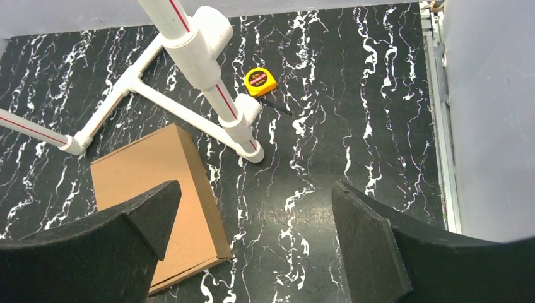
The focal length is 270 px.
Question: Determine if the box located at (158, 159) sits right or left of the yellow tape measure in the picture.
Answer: left

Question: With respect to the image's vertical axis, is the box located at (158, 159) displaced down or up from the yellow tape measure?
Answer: down

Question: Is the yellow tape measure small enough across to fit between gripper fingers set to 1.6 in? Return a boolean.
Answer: false

